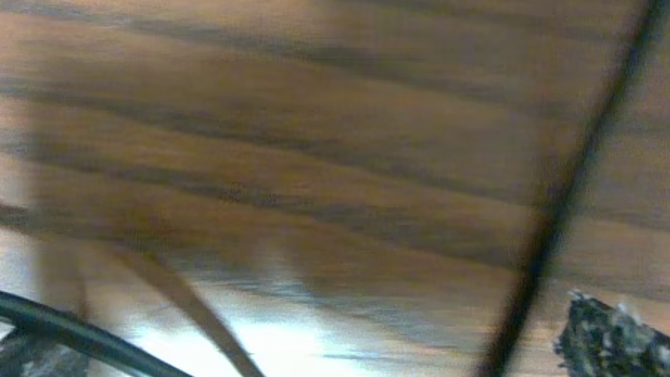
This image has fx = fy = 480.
From where the picture was taken, point 15,184 is about 0.091 m away.
From where the picture was taken, point 562,286 is about 0.111 m away.
From where the picture was taken, point 568,222 is about 0.109 m away.
From where the picture was taken, point 426,157 is about 0.102 m away.
